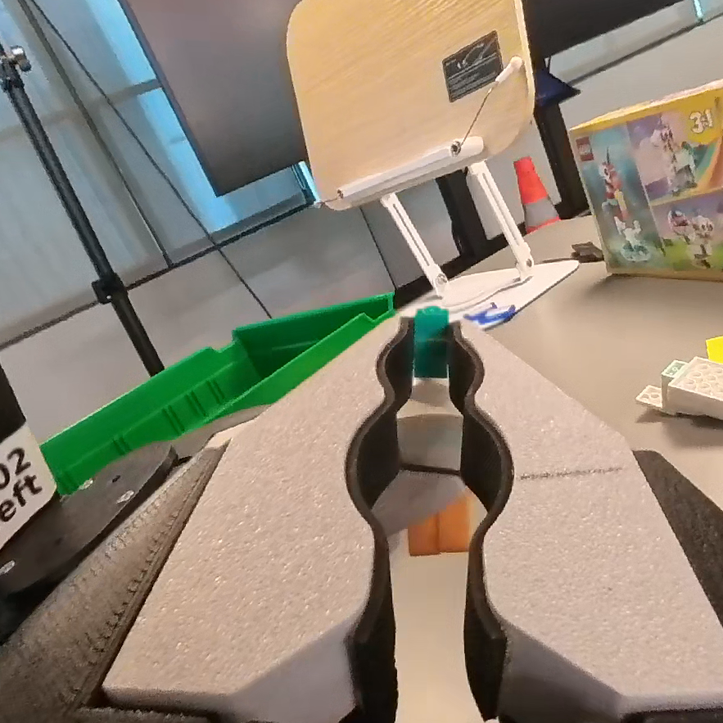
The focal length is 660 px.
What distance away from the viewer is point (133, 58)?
9.445 feet

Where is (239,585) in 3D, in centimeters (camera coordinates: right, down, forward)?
(-1.4, 2.6, 7.7)

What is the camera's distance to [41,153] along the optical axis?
3.131ft

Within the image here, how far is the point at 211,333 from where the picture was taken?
3.033 meters

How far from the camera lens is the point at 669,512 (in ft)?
0.264

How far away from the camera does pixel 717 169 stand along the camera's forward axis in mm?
442

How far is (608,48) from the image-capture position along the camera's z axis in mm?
3878

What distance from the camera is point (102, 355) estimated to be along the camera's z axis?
2863 millimetres

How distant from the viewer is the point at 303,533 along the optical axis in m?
0.083

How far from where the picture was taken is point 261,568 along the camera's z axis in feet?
0.258
